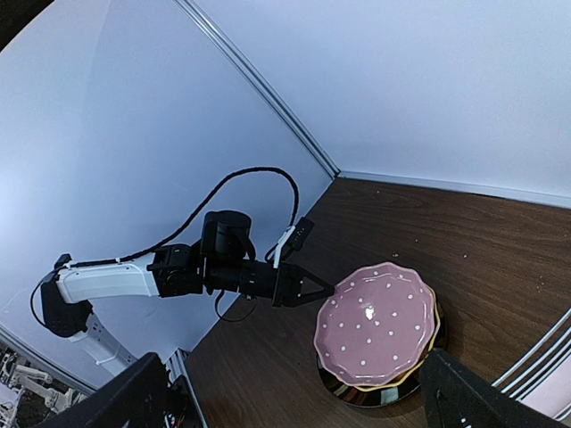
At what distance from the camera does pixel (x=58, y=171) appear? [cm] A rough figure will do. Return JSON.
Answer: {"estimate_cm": 58}
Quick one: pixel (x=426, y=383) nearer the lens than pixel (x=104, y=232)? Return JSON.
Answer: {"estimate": true}
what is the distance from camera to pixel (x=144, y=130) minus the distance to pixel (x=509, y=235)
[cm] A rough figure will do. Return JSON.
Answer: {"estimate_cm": 28}
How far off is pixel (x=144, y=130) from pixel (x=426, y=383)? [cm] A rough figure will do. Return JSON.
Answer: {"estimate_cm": 76}
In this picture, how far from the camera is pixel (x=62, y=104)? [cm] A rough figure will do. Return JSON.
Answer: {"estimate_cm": 56}
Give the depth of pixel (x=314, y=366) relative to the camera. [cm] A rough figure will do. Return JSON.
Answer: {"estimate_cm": 49}
